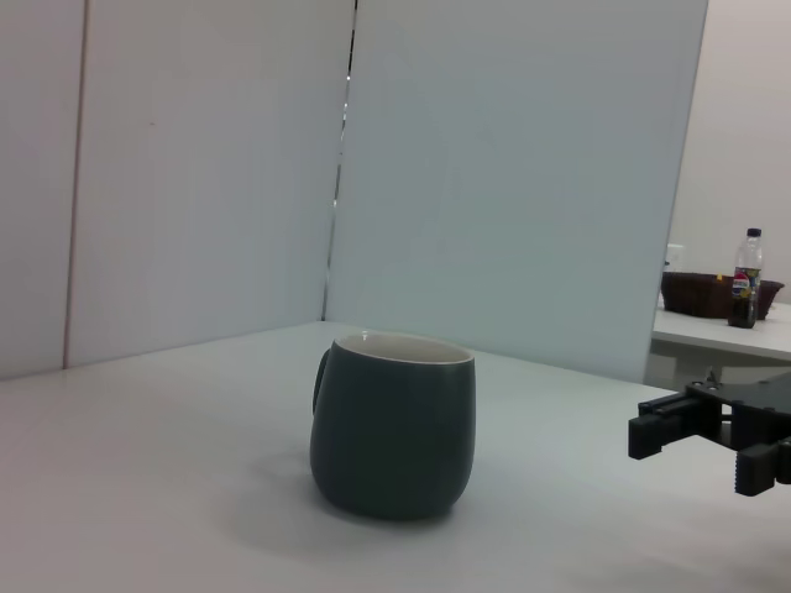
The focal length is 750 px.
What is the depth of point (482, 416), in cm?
63.0
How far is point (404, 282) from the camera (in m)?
0.979
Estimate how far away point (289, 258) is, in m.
0.912
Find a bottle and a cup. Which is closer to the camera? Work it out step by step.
Bottle: pixel (748, 256), depth ~ 141.1 cm
Cup: pixel (393, 395), depth ~ 40.0 cm
Depths: 40.0 < 141.1
Answer: cup
